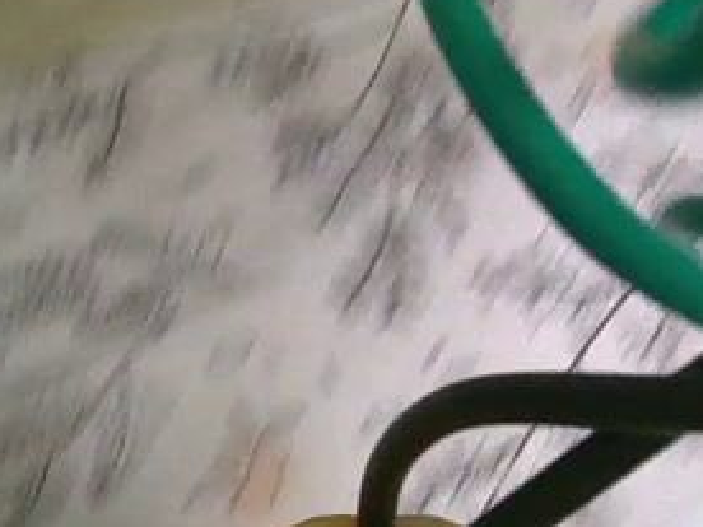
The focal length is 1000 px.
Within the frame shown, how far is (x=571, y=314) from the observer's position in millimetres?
159

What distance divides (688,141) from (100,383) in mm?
110

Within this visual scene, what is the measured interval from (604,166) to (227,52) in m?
0.067

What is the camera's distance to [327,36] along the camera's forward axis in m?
0.162

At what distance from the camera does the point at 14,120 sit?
0.143 metres

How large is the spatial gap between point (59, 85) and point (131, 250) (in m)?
0.028

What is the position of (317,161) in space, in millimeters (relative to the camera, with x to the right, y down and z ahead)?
(-5, -16, 155)

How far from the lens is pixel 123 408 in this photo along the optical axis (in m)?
0.135

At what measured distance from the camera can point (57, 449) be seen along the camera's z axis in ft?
0.429

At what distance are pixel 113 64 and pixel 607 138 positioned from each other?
3.32 inches

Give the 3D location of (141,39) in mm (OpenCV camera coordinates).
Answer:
(-33, -35, 152)

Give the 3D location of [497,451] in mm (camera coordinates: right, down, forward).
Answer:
(22, 28, 148)

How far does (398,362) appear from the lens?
14.8 centimetres

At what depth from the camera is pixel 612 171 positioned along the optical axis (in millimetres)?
170

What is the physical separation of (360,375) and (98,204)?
0.045m

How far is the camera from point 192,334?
141 millimetres

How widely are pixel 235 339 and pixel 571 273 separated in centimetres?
5.6

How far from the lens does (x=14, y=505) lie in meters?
0.127
